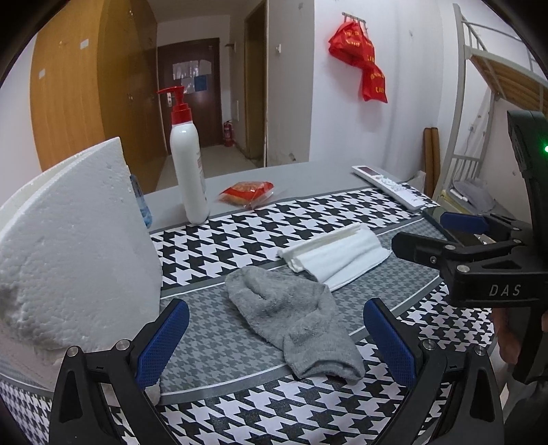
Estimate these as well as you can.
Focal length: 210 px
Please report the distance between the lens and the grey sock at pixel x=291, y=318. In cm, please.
18.2 centimetres
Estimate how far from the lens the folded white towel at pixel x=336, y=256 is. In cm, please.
23.3 centimetres
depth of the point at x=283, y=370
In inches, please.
5.8 inches
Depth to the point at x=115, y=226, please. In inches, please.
4.8 inches
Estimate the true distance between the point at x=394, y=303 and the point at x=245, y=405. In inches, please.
6.9 inches
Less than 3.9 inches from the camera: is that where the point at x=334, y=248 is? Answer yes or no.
No
